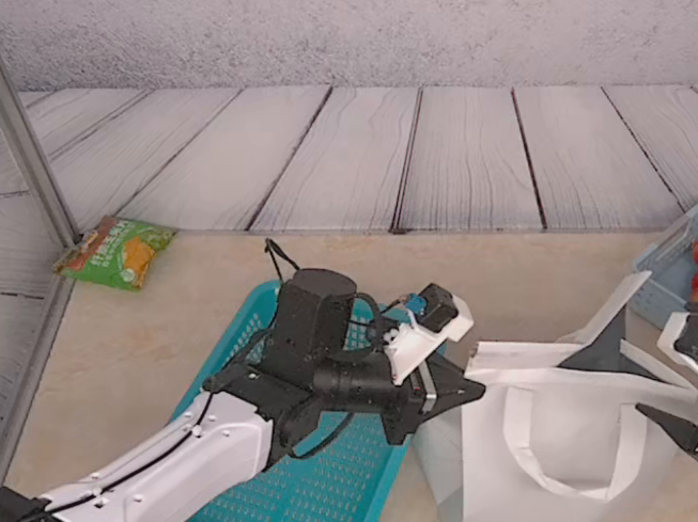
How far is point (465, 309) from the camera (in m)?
0.728
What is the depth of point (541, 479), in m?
0.748
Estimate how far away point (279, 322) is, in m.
0.679
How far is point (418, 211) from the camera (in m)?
1.249
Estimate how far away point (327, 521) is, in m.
0.939
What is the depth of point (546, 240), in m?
1.234
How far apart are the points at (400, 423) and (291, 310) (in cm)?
14.4
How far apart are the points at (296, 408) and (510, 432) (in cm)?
22.0
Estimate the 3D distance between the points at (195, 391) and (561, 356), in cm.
42.7
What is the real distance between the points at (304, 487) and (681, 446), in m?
0.496
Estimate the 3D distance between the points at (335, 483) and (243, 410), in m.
0.387
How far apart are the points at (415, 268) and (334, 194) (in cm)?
16.5
